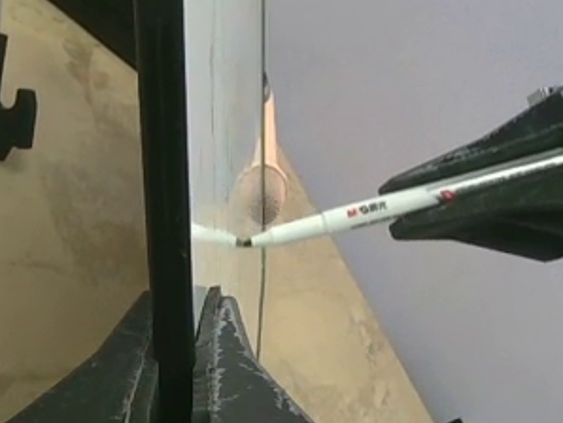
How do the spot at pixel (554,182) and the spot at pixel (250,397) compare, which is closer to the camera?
the spot at pixel (250,397)
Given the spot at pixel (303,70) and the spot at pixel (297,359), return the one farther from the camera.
the spot at pixel (303,70)
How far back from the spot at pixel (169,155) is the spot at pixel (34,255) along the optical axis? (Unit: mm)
266mm
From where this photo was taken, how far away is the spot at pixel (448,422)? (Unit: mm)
756mm
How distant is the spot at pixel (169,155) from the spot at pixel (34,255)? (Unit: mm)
289mm
